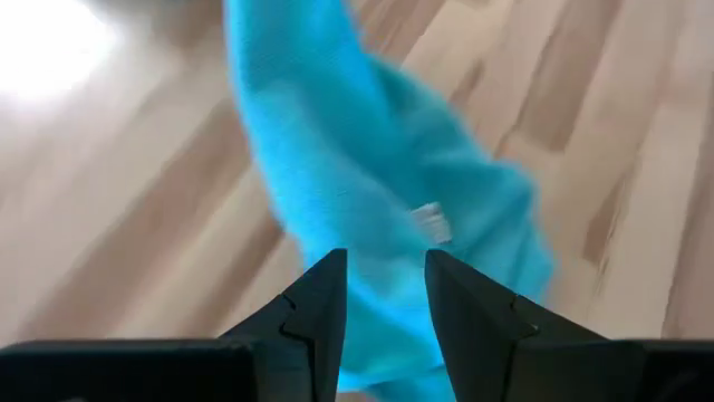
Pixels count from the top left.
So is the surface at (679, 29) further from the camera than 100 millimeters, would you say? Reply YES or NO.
YES
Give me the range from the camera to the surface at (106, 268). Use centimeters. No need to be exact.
20 centimeters
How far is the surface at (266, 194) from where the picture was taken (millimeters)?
222 millimeters
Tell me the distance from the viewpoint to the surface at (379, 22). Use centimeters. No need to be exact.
28 centimeters
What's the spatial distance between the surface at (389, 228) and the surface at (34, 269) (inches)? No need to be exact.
8 inches
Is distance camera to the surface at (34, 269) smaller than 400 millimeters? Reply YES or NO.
YES
